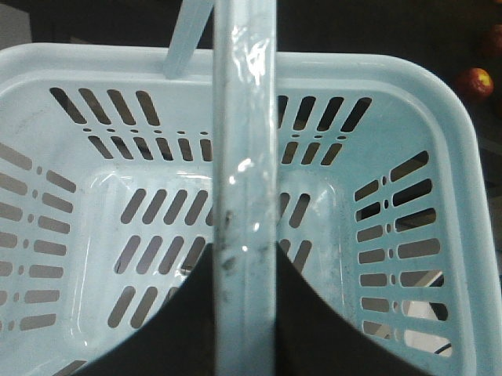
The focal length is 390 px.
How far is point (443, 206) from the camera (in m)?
0.198
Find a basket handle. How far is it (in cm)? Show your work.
Position in the image: (189, 42)
Edges: (173, 33), (198, 41)
Apparent size = √((198 - 173)² + (41 - 33)²) = 26 px
True size ≈ 1.2 cm
Distance = focal length · true size / apparent size = 390 · 1.2 / 26 = 18.0 cm
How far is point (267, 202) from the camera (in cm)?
8.7
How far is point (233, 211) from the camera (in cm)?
8.6
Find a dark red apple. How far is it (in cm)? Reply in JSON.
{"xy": [490, 46], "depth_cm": 92.7}
